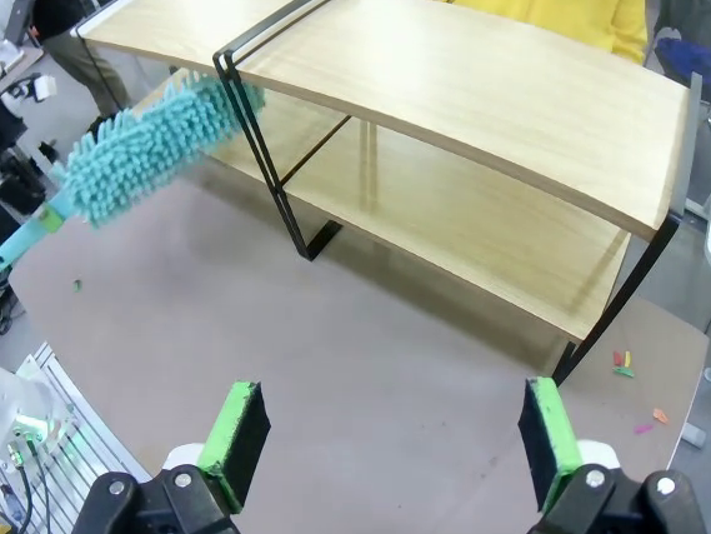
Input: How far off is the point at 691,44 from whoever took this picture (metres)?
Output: roughly 1.236 metres
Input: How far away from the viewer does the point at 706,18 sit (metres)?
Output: roughly 1.116 metres
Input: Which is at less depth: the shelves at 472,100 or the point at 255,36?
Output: the shelves at 472,100
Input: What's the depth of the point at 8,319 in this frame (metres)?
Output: roughly 1.510 metres
